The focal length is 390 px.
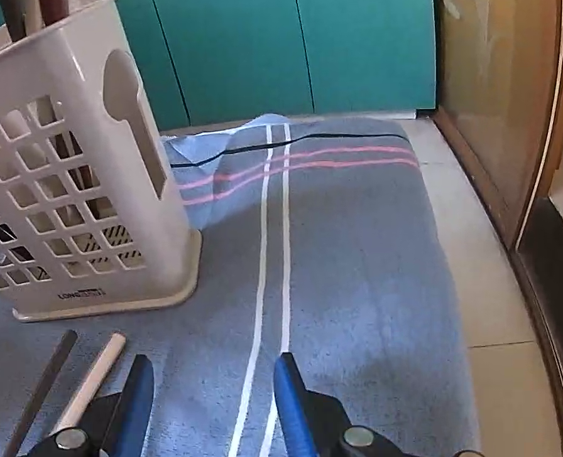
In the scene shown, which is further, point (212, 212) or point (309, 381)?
point (212, 212)

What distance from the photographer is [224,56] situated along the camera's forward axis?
3.687 feet

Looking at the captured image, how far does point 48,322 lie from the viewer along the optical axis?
202mm

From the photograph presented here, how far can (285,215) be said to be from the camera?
0.223 meters

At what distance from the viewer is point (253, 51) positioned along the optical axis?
3.661 ft

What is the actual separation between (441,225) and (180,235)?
0.814m

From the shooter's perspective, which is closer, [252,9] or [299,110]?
[252,9]

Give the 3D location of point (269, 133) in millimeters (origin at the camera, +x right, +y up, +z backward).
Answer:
(-7, 71, -282)

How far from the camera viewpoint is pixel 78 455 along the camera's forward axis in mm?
60

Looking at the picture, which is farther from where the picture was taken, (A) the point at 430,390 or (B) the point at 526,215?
(B) the point at 526,215

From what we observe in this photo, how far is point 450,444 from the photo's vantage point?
116 mm

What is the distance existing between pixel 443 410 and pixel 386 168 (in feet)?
0.503

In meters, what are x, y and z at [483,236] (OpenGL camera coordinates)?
(0.491, -0.007, -0.844)

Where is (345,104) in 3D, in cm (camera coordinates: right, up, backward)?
(22.1, 41.0, -122.8)

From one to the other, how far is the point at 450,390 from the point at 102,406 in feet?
0.406

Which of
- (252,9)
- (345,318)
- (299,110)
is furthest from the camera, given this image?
(299,110)

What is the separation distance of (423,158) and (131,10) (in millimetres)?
988

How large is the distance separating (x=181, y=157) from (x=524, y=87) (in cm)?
71.5

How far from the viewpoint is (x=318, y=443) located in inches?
2.93

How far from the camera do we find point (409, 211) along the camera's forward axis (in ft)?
0.681

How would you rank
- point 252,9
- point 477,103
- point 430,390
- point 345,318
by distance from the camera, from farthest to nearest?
point 252,9
point 477,103
point 345,318
point 430,390

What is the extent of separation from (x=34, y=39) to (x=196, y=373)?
6.09 inches

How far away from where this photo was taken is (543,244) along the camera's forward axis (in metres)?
0.763
